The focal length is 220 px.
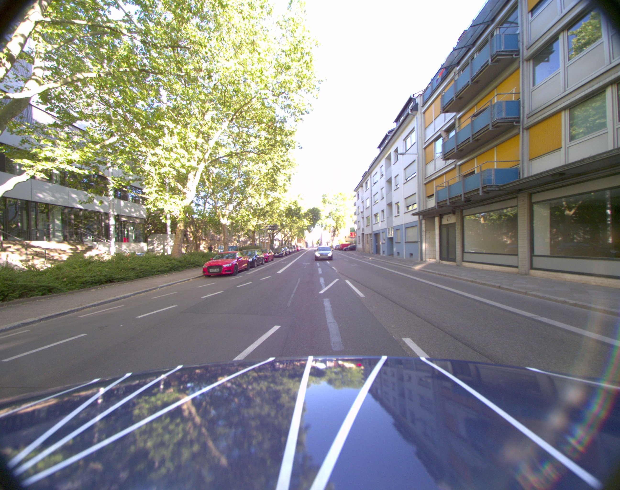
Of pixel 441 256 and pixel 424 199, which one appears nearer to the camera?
pixel 441 256

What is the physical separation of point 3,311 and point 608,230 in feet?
87.9

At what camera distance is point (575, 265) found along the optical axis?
7.34 meters

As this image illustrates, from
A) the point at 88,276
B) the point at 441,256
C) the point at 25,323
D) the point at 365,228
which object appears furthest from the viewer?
the point at 365,228

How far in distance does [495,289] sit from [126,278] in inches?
599

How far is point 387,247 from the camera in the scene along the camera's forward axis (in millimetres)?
26084

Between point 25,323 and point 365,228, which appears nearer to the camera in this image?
point 25,323

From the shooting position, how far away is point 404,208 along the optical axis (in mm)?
20691

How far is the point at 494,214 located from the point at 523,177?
260 cm

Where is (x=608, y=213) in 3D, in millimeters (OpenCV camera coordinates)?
(17274, -1985, 12662)

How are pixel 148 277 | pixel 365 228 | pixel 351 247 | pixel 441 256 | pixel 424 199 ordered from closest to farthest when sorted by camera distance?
pixel 148 277, pixel 441 256, pixel 424 199, pixel 365 228, pixel 351 247

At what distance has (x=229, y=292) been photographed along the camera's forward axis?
8343mm

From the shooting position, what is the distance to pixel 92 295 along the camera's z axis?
8.20m

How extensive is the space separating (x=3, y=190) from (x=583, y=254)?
26.0m

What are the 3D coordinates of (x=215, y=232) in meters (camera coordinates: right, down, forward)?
(-20.88, -3.21, 47.39)

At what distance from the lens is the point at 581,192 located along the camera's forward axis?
280 inches

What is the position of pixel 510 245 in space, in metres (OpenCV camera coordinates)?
(11.68, -0.10, 12.75)

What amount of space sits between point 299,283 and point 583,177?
10.4 m

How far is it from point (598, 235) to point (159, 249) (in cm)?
4888

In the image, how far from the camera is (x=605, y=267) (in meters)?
6.58

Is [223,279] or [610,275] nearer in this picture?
[610,275]

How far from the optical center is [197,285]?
10.3m

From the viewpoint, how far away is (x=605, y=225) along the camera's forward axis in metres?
12.7
